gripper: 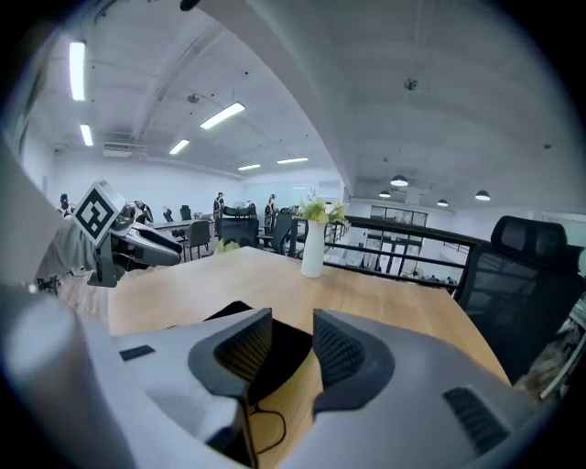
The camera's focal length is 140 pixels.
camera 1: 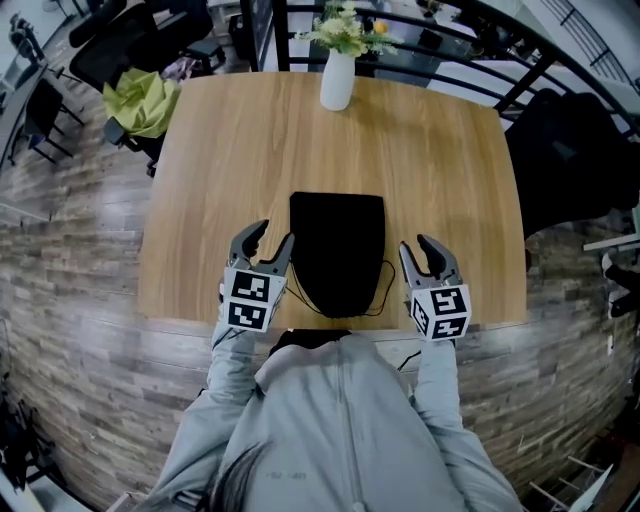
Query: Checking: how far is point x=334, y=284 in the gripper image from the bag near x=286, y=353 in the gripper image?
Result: 1.1 feet
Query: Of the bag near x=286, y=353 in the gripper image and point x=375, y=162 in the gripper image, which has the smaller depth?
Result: The bag near x=286, y=353 in the gripper image
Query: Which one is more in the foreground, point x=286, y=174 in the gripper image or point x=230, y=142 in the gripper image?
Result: Point x=230, y=142 in the gripper image
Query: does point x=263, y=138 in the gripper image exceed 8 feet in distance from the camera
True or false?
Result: True
